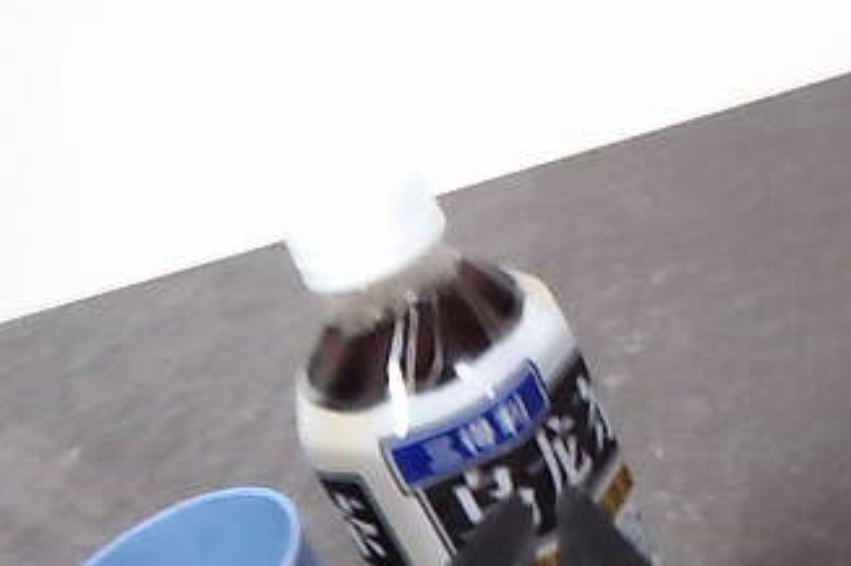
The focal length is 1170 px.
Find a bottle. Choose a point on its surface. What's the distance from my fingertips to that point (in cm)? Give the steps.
Where the fingertips would meet: at (549, 531), depth: about 12.3 cm
Bottle: at (447, 402), depth: about 22.1 cm
Ahead = object depth - fingertip depth = 22.1 - 12.3 = 9.8 cm
Right of the fingertips: about -1.8 cm
Down from the fingertips: about -0.1 cm
Distance = sqrt(ahead^2 + right^2 + down^2) = sqrt(9.8^2 + (-1.8)^2 + (-0.1)^2) = 10.0 cm
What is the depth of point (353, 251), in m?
0.226
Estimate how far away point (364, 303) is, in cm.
23.1
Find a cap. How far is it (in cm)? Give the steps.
Location: (358, 228)
Opposite edges: (294, 257), (432, 196)
Size in the image = sqrt((432 - 294)^2 + (257 - 196)^2) = 151 px
Physical size: about 3.0 cm
Depth = focal length * physical size / size in the image = 1170 * 3.0 / 151 = 23.2 cm
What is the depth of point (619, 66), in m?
0.744
